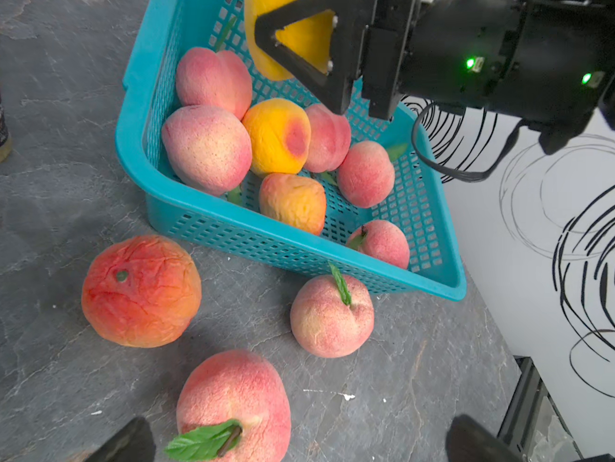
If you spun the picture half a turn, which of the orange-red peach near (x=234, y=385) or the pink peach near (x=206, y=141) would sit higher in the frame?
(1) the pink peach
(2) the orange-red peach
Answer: (2)
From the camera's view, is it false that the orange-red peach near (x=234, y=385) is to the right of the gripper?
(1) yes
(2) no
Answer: (1)
